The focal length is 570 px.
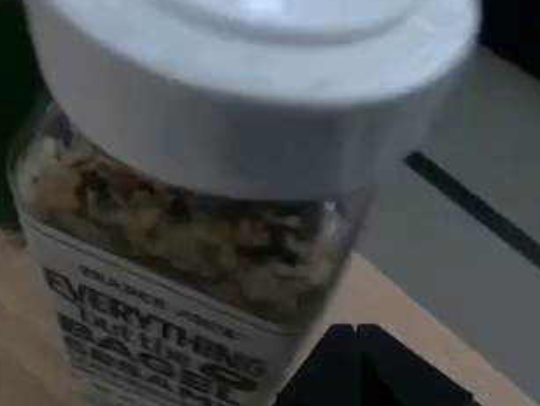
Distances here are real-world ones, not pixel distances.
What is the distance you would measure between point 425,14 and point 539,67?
2.01 metres

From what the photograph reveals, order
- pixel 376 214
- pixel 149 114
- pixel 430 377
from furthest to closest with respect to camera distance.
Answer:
1. pixel 376 214
2. pixel 430 377
3. pixel 149 114

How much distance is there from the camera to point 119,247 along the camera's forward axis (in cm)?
7.3

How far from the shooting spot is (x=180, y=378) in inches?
3.95

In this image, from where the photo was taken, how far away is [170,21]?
0.05 meters

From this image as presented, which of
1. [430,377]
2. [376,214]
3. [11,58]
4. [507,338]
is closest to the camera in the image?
[430,377]

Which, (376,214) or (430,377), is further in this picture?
(376,214)

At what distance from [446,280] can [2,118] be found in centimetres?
128.8

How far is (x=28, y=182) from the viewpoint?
0.07m

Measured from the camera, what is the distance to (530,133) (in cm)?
168.1

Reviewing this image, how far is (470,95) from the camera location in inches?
68.11

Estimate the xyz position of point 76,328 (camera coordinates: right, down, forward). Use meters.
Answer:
(-0.033, 0.021, 0.097)

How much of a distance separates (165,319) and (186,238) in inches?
0.75

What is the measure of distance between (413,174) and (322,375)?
1.46m

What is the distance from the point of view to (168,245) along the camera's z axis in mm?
72

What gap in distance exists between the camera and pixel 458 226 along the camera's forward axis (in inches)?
55.36

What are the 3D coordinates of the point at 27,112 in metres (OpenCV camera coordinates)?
(-0.047, -0.017, 0.114)

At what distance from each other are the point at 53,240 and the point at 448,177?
4.966 feet

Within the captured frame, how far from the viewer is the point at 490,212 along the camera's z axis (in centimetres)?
145.6

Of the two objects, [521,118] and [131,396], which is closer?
[131,396]

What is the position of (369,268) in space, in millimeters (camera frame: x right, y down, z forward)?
(30, 20, 168)

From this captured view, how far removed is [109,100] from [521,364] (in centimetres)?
133.3

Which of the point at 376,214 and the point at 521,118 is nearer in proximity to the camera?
the point at 376,214
